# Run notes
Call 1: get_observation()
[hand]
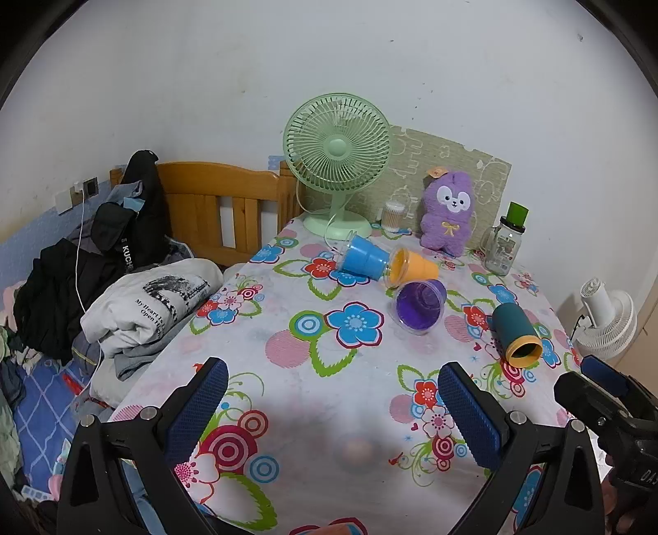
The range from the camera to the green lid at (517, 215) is 469 mm.
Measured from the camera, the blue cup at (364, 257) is 430 mm away.
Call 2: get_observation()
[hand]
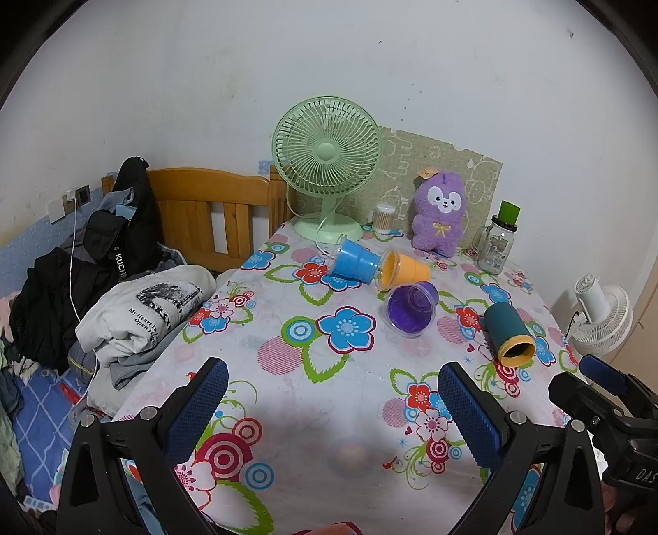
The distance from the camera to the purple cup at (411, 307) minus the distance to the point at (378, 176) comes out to -257 mm.
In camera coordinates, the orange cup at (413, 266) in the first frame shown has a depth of 406 mm.
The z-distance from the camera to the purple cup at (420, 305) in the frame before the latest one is 377 mm.
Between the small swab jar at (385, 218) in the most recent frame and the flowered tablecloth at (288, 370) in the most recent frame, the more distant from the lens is the small swab jar.
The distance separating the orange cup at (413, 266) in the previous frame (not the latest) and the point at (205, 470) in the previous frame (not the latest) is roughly 403 mm.
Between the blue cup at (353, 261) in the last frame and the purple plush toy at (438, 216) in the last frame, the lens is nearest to the blue cup.
